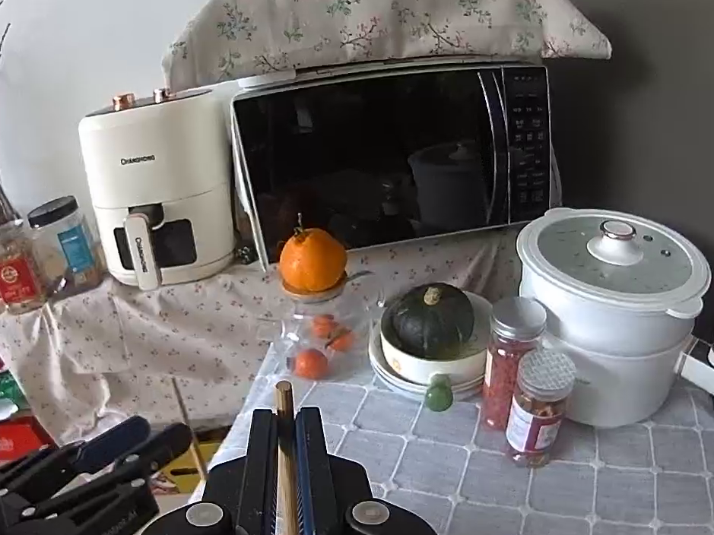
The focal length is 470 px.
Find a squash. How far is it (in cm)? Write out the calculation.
Position in the image: (430, 318)
Edges: (388, 321), (474, 321)
Apparent span = 474 - 388 = 86 px
Actual span: about 10.2 cm
Depth = focal length * actual span / apparent span = 470 * 10.2 / 86 = 55.7 cm
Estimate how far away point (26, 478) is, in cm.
21.6
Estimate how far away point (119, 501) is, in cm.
17.7
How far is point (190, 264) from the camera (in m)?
0.71
